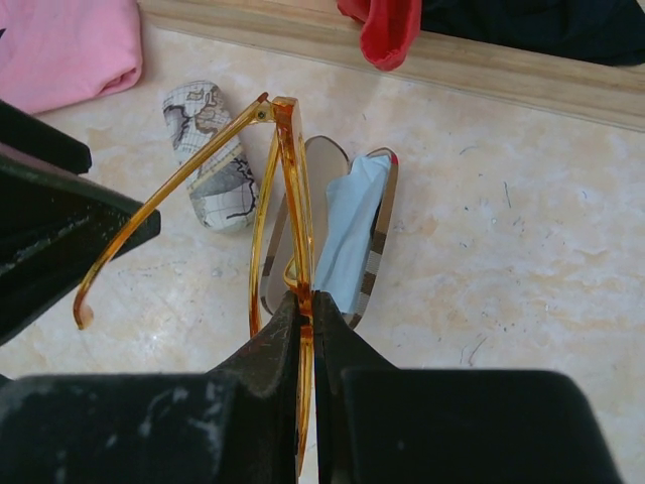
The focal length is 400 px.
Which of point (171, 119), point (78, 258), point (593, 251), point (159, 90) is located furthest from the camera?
point (159, 90)

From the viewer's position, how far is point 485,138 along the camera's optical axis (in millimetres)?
369

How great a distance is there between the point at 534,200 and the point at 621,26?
0.169m

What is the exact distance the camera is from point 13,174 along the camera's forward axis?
0.103 metres

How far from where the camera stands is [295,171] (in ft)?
0.409

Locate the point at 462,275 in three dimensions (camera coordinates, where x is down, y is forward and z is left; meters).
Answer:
(0.026, 0.340, -0.120)

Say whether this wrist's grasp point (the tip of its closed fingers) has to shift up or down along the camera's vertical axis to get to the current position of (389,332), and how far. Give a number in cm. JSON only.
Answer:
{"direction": "down", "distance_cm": 5.3}

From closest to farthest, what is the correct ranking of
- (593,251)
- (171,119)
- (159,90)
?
(593,251), (171,119), (159,90)

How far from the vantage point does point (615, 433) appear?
0.978 ft

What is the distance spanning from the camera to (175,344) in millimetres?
351

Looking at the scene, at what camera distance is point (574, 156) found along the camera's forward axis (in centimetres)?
35.5

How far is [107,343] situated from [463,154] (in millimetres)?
371

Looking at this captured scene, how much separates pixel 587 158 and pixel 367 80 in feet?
0.714

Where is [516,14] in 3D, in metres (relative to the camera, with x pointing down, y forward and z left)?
(-0.195, 0.331, -0.165)

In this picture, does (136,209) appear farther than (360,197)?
No

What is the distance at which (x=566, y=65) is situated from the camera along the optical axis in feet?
1.060

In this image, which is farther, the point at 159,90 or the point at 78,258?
the point at 159,90

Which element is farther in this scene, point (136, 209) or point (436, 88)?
point (436, 88)

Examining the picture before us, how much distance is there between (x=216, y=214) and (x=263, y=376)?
0.285 meters

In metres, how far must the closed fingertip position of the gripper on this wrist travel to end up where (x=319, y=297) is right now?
0.015

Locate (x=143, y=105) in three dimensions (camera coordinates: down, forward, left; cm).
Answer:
(-14.9, 41.9, 19.1)

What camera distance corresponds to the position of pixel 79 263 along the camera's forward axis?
0.140 m

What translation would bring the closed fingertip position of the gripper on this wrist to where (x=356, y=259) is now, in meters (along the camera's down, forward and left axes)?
(-0.009, 0.161, -0.030)

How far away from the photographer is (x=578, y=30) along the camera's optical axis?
12.87 inches

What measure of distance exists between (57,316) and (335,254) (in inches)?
10.62

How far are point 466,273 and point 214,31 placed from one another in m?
0.356

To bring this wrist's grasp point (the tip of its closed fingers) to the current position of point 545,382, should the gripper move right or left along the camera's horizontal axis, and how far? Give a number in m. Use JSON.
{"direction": "right", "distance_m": 0.023}
